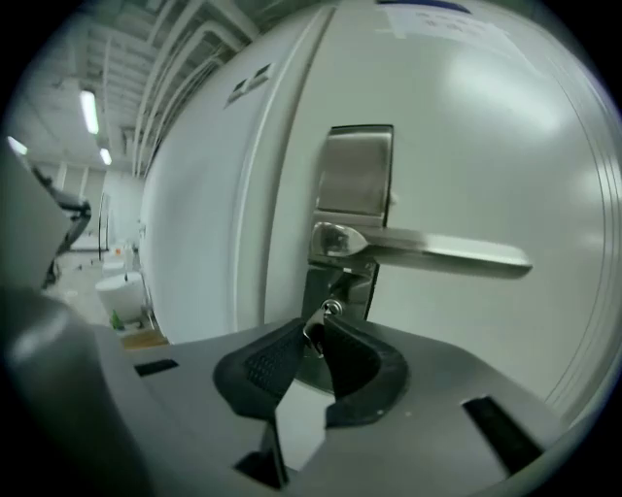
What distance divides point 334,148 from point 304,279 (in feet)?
0.465

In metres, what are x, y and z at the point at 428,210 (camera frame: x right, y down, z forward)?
(0.101, -0.030, 0.106)

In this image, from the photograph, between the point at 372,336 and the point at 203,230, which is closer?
the point at 372,336

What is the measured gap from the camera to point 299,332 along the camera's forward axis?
95mm

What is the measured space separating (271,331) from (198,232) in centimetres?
41.8

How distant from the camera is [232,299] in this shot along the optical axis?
0.238 metres

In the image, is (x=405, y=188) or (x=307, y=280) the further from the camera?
(x=307, y=280)

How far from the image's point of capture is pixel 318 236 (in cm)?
13.8

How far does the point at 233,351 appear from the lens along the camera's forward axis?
5.3 centimetres

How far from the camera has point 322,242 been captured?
0.136 metres

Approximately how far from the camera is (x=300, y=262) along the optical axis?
15.4cm

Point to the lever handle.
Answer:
(428, 251)

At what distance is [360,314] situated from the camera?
4.89 inches

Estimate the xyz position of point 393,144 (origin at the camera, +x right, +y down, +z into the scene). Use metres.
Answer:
(0.079, -0.098, 0.116)

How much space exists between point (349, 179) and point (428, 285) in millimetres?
122

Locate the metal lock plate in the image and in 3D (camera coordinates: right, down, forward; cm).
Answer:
[355, 179], at (4.0, -6.1, 12.7)

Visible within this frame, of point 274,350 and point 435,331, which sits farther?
point 435,331

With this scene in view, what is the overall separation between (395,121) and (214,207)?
1.237ft

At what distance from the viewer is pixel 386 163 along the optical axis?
4.50 inches

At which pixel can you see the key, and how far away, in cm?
(312, 343), 10.2 cm

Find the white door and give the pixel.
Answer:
[486,116]
